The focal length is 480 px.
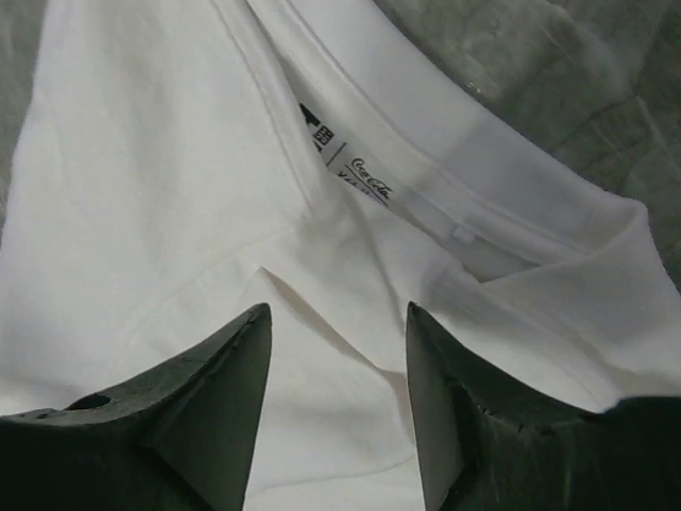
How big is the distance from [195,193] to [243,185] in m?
0.03

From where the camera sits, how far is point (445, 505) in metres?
0.08

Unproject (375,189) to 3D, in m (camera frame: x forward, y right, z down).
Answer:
(0.156, 0.011, -0.021)

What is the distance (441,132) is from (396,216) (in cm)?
3.1

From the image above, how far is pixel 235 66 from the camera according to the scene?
16.1 centimetres

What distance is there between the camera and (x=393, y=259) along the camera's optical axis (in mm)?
163

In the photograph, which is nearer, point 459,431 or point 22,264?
point 459,431

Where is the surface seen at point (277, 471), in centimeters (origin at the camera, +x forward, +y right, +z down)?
(23.5, -3.1, 10.6)

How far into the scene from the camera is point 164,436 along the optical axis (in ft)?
0.23

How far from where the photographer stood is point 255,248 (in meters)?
0.19

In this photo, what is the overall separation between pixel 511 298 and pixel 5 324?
0.35 metres

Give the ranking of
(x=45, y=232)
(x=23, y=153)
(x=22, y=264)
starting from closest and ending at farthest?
(x=23, y=153) → (x=45, y=232) → (x=22, y=264)

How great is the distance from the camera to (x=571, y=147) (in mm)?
122

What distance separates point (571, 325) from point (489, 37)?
85 millimetres

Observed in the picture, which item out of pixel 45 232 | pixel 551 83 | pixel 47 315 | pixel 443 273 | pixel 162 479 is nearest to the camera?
pixel 162 479

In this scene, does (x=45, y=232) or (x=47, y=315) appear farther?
(x=47, y=315)

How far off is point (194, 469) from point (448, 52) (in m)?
0.11

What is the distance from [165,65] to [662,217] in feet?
0.54

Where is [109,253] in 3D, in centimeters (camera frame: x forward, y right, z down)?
(24.2, -11.5, -0.1)

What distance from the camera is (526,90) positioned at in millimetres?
122

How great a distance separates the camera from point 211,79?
167mm

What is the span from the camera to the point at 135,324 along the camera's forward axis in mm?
261

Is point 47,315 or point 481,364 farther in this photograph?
point 47,315
